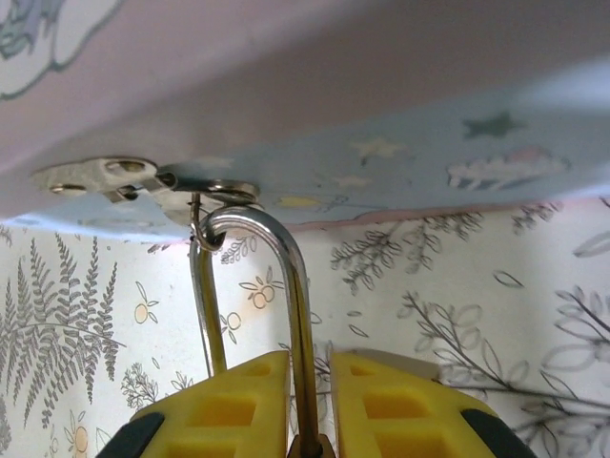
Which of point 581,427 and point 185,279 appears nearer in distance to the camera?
point 581,427

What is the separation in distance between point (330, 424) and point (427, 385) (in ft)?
0.122

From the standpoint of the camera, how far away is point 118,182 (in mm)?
63

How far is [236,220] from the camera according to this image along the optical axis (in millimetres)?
77

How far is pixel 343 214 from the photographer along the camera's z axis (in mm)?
90

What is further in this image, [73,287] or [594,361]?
[73,287]

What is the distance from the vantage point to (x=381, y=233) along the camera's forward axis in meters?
0.097

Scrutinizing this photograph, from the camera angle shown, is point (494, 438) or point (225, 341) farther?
point (225, 341)

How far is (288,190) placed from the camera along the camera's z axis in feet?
0.241

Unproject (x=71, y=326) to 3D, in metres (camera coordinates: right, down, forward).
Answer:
(-0.115, 0.048, 0.180)

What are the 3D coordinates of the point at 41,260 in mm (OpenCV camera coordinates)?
(-152, 18, 210)

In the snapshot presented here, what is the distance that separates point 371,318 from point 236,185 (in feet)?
0.161

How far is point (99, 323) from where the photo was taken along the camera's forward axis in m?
0.166

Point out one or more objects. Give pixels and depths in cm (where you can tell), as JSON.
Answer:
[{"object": "pale blue tin box", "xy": [400, 106]}, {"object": "padlock", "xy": [297, 287], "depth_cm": 8.0}]

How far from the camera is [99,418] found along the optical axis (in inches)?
6.13

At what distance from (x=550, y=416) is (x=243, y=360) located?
0.081 meters

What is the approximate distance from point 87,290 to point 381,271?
0.492 feet

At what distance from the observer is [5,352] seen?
8.66 inches
